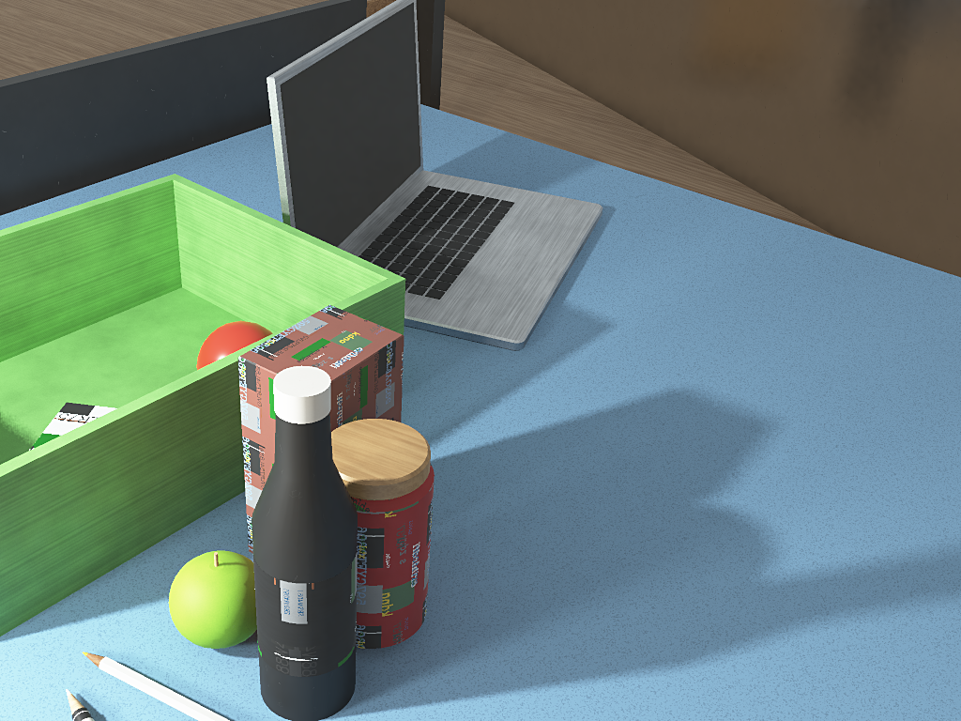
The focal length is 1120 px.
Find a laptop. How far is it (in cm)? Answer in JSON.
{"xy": [406, 211], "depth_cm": 130.0}
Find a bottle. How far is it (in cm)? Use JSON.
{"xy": [305, 559], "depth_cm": 61.8}
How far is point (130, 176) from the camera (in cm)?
136.2
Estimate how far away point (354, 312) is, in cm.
89.5
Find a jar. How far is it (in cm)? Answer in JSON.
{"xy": [388, 525], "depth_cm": 68.1}
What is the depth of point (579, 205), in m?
1.352
